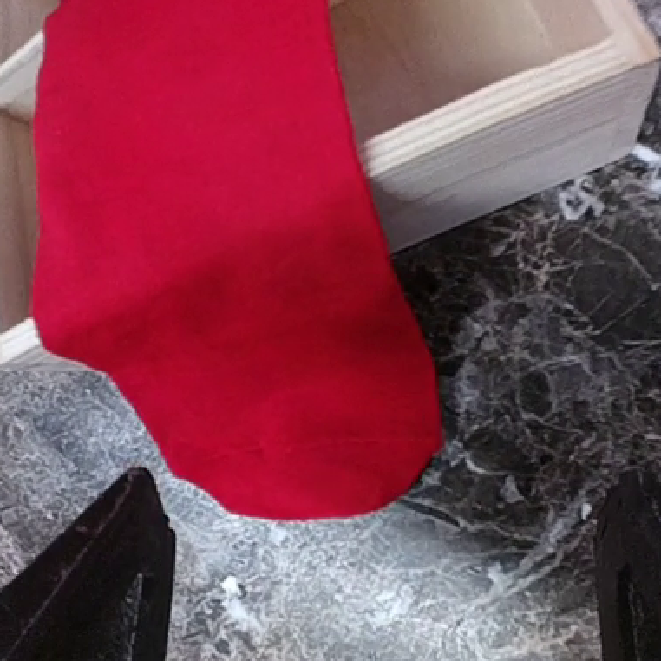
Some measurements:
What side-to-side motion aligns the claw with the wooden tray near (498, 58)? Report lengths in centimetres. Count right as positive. 2.9
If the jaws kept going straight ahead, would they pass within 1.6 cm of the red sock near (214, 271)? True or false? false
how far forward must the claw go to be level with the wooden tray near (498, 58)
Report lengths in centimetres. 11.1
